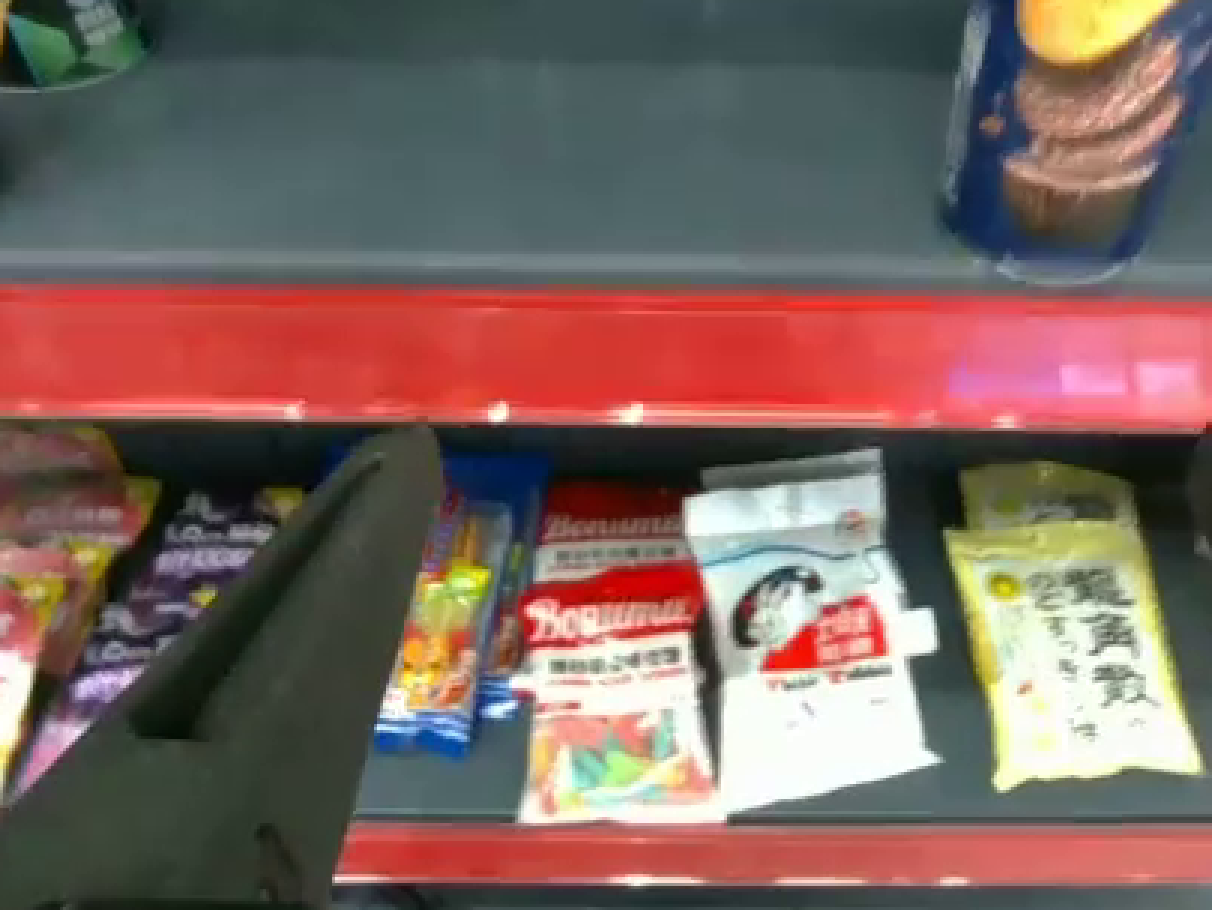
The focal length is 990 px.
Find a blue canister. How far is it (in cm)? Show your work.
Pixel: (1081, 100)
Edges: (956, 87), (1190, 123)
Apparent size = sqrt((1190 - 956)**2 + (123 - 87)**2) = 237 px
Actual size ~ 6.1 cm
Distance = focal length * actual size / apparent size = 990 * 6.1 / 237 = 25.5 cm
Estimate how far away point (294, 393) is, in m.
0.294
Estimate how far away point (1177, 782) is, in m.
0.627
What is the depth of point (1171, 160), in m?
0.267
